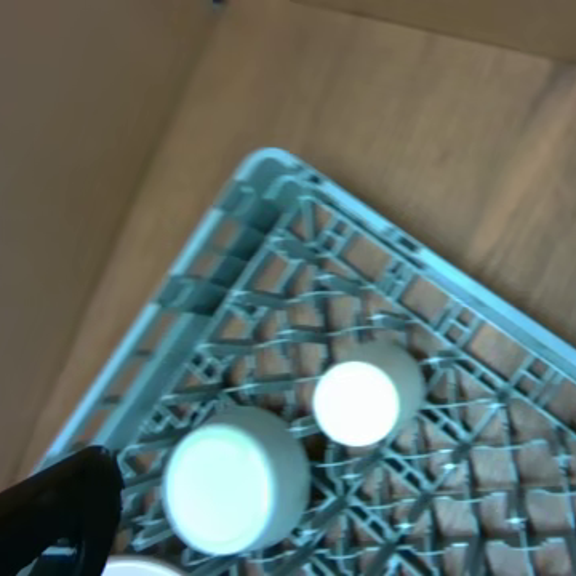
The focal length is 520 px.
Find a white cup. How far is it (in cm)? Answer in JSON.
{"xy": [236, 474], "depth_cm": 39.7}
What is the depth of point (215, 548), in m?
0.39
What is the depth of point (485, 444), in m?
0.43
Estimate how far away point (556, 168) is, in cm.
45.7
